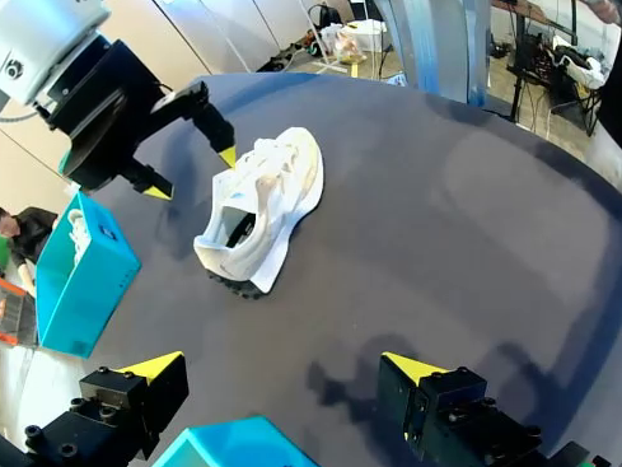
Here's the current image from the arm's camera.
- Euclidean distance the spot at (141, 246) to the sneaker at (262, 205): 38.9 cm.
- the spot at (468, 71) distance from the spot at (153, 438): 99.1 cm.
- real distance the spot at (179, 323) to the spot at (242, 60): 244.7 cm.
